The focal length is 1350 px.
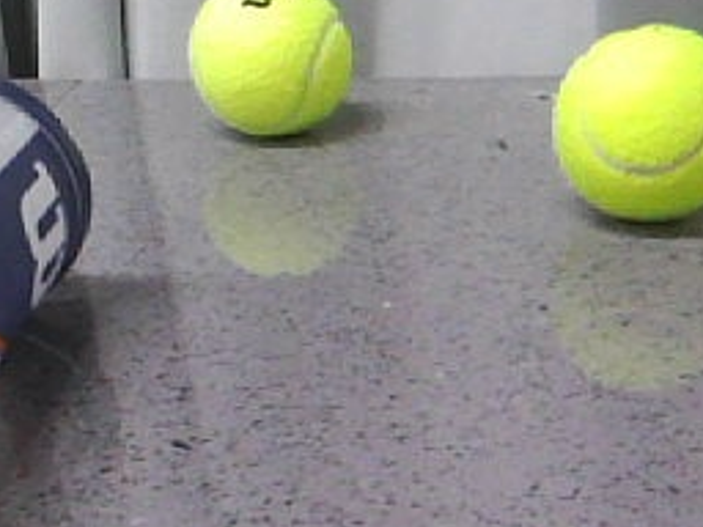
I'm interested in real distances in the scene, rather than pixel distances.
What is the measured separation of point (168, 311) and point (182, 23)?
287 millimetres

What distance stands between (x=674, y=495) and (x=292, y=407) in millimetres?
101

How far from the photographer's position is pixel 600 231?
0.457 meters

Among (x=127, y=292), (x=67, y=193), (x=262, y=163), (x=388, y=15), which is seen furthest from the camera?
(x=388, y=15)

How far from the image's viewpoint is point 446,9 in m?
0.663

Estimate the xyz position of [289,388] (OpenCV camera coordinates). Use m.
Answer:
(-0.016, 0.033, 0.358)

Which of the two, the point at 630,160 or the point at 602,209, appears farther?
the point at 602,209

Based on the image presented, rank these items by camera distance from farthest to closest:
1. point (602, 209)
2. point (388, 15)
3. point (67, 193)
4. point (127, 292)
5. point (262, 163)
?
1. point (388, 15)
2. point (262, 163)
3. point (602, 209)
4. point (127, 292)
5. point (67, 193)

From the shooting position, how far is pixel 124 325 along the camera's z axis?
40.1cm

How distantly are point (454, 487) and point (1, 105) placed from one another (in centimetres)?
16.9

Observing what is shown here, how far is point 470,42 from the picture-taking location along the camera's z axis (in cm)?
66.6

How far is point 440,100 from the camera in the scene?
2.026 feet

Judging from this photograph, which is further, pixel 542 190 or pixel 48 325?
pixel 542 190

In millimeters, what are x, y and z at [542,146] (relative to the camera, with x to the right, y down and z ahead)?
(78, -48, 552)

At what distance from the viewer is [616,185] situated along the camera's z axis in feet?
1.460

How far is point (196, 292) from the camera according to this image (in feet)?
1.383

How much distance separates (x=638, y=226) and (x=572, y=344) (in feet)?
0.326

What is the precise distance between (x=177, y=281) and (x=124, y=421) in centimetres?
9.3

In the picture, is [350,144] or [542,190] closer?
[542,190]

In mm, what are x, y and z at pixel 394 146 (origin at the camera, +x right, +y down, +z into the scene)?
(18, -48, 557)

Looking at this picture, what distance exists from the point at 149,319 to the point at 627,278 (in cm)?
14.7

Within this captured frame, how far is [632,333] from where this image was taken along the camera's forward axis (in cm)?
38.3

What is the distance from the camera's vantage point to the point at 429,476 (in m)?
0.314
